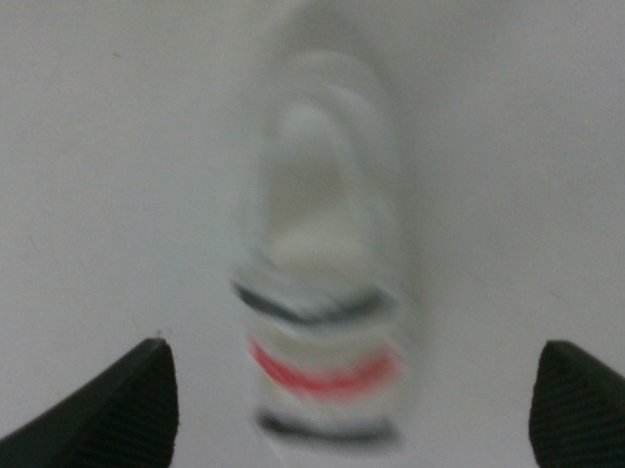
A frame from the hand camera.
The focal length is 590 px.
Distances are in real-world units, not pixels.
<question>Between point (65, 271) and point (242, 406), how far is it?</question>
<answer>79 millimeters.</answer>
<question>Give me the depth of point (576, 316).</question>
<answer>185 millimeters.</answer>
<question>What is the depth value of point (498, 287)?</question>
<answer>187 millimeters.</answer>
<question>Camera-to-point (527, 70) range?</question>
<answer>179 millimeters.</answer>
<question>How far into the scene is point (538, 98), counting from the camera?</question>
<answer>180 millimeters.</answer>
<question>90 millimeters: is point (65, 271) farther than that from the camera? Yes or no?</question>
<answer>Yes.</answer>
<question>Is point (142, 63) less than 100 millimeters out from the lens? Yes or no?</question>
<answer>No.</answer>
